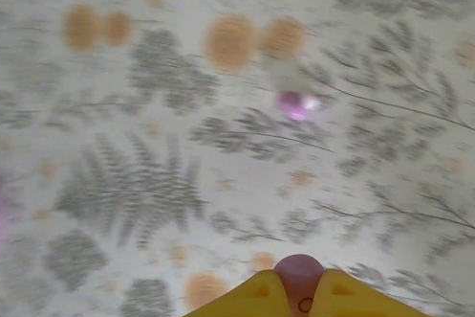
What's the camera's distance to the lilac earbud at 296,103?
~0.247 m
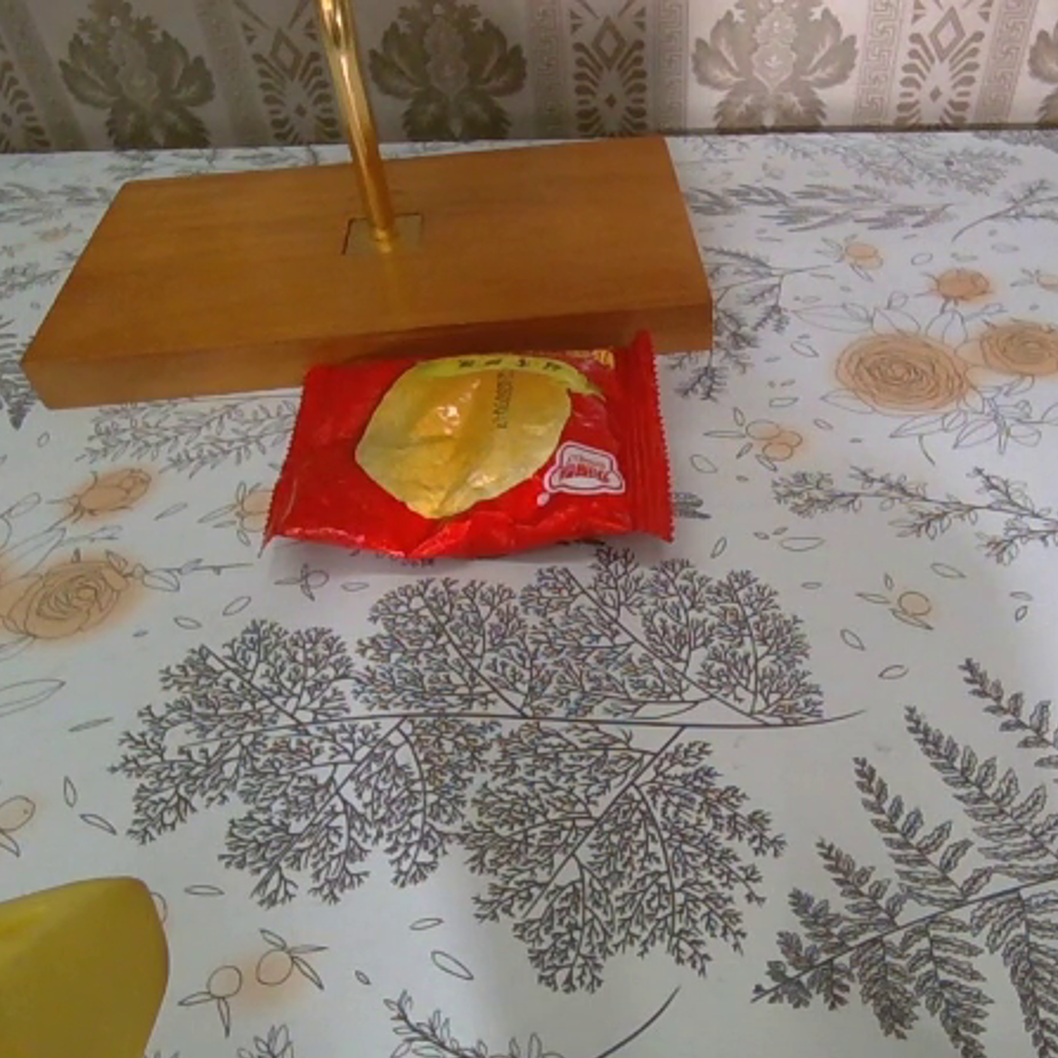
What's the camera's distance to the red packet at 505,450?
~0.236 m
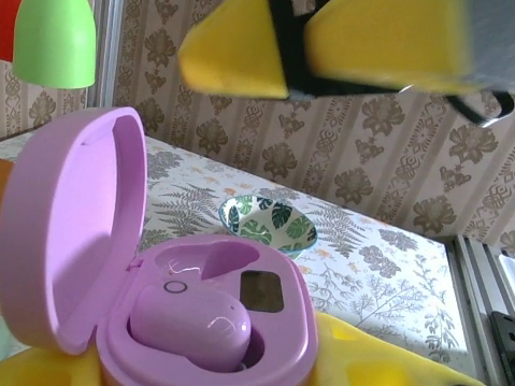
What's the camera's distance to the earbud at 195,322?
~0.066 m
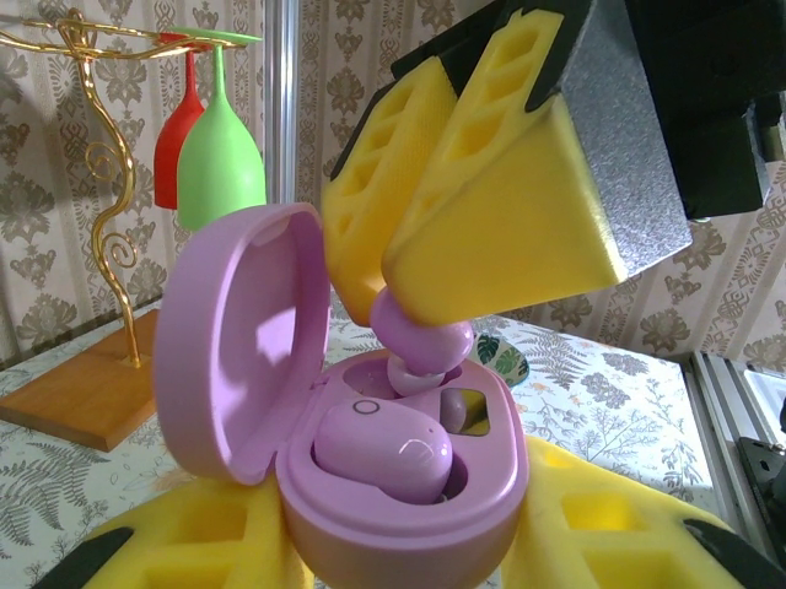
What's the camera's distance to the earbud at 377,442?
~0.067 m
